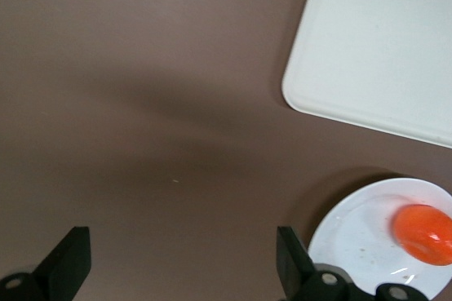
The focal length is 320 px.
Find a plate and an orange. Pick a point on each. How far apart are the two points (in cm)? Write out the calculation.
Plate: pixel (356, 241), depth ≈ 44.6 cm
Orange: pixel (428, 234), depth ≈ 40.3 cm
Offset in the image plane ≈ 7.6 cm
Depth offset = 44.6 - 40.3 = 4.3 cm
Straight-line distance = √(offset in the image plane² + depth offset²) = √(7.6² + 4.3²) = 8.7 cm
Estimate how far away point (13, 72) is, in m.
0.352
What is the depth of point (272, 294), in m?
0.465
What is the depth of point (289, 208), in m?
0.433
